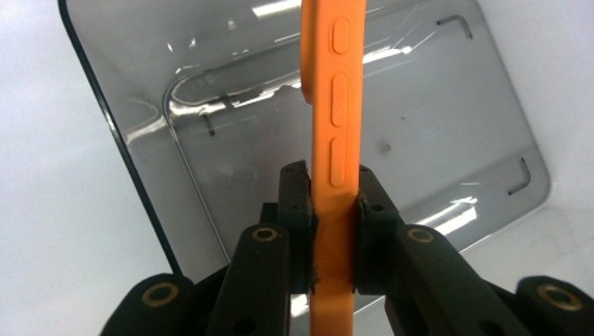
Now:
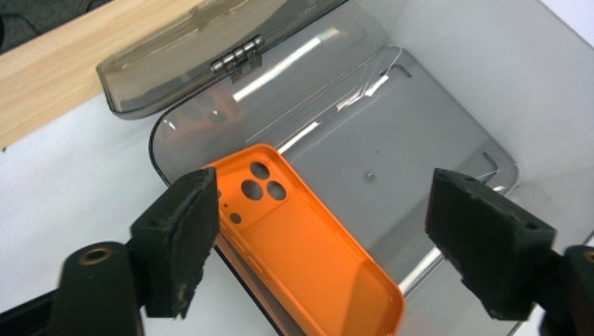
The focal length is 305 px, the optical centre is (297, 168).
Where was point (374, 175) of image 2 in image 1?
[390, 146]
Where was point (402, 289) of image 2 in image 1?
hidden
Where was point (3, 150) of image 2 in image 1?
out of view
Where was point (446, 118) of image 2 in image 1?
[494, 103]
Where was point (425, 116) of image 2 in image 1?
[471, 93]
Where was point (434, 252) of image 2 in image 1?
hidden
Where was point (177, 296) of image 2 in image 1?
on the gripper
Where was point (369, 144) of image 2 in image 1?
[395, 106]
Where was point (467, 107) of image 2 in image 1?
[522, 97]
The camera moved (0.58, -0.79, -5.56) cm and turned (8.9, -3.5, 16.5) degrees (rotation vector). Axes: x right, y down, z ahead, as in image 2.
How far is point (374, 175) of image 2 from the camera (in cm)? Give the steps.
In image 1: (390, 146)
Lens distortion: small
Corrected for the turn = (390, 146) rotated by (-8.9, 3.5, -16.5) degrees = (406, 164)
Parallax in x = 406 - 374 = 32 px
Pixels from centre = 406 - 297 = 109 px
Depth = (focal length * move right - pixels from centre * move ahead) / parallax = (305 * 0.58 - 109 * (-5.56)) / 32 = (176.9 - (-606.04)) / 32 = 782.94 / 32 = 24.5 cm
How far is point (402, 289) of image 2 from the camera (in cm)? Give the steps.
In image 1: hidden, so can't triangulate
Depth ~ 22.5 cm
